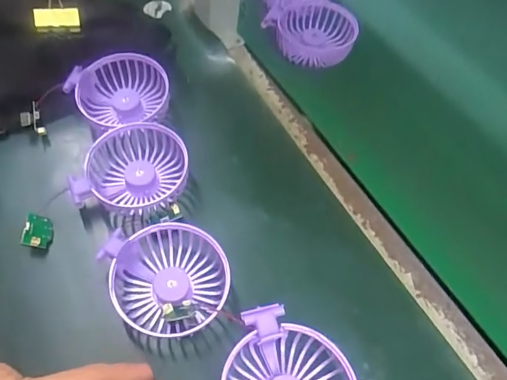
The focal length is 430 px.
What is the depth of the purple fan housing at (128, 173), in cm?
39.2
